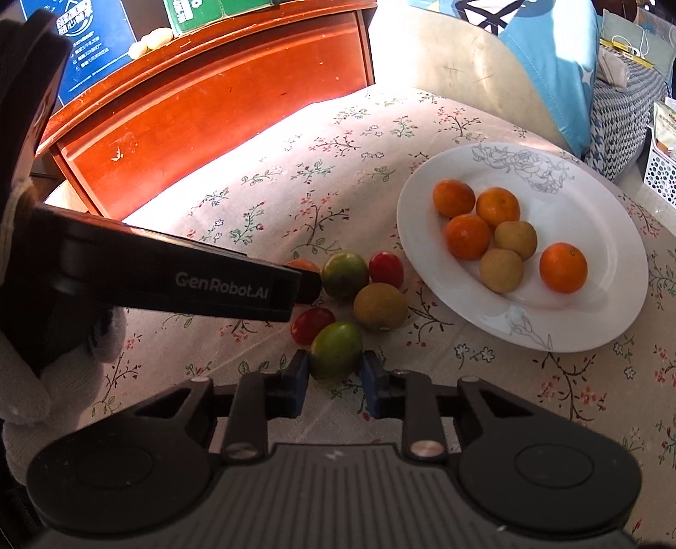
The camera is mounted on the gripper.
(1) Please estimate how far the green-orange fruit at pixel (344, 275) lies from the white plate at pixel (592, 203). (Unit: metres)
Solution: The distance separating the green-orange fruit at pixel (344, 275) and the white plate at pixel (592, 203) is roughly 0.219 m.
(2) Say which is more distant from the camera: the yellow-brown fruit at pixel (380, 306) or the red-brown wooden cabinet at pixel (211, 106).
Solution: As for the yellow-brown fruit at pixel (380, 306) and the red-brown wooden cabinet at pixel (211, 106), the farther away is the red-brown wooden cabinet.
(3) If you measured from the camera, would the white plate at pixel (592, 203) or the spot at (585, 319) be closer?
Solution: Between the white plate at pixel (592, 203) and the spot at (585, 319), the one that comes first in depth is the spot at (585, 319).
(4) From where this photo was taken, how far away is the green-orange fruit at pixel (344, 275)? (Unit: metres)
Solution: The picture puts the green-orange fruit at pixel (344, 275) at a depth of 0.183 m.
(5) Find the distance between the spot at (178, 270) and the camera. (Unit: metres)
Solution: From the viewpoint of this photo, the spot at (178, 270) is 0.086 m away.
(6) Can you tell if the spot at (402, 182) is more than 0.1 m away from the camera? Return a boolean.
Solution: true
(7) Relative to the camera, is the spot at (313, 14) nearer than the spot at (432, 197)? Return a boolean.
Solution: false
